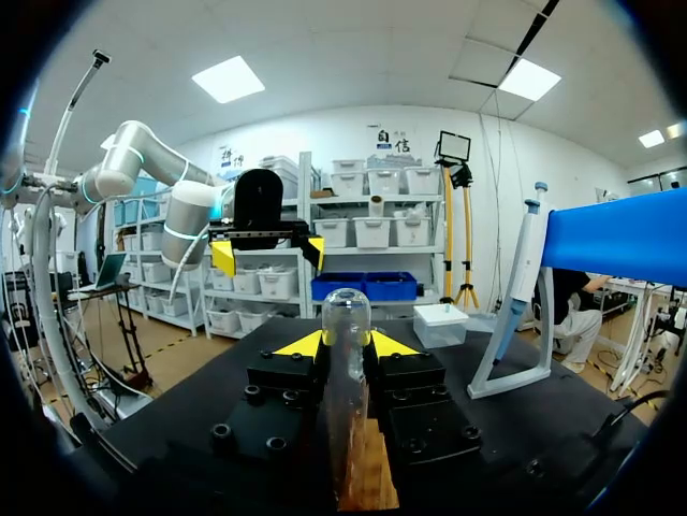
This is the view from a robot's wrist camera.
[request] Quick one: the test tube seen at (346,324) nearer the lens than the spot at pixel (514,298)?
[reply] yes
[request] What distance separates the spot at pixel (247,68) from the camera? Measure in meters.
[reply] 1.4
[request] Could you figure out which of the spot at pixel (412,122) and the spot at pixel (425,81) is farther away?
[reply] spot at pixel (412,122)
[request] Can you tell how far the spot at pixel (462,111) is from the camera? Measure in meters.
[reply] 2.1
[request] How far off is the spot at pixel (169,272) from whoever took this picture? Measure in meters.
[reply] 2.4
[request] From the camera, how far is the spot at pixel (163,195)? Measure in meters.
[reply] 2.1
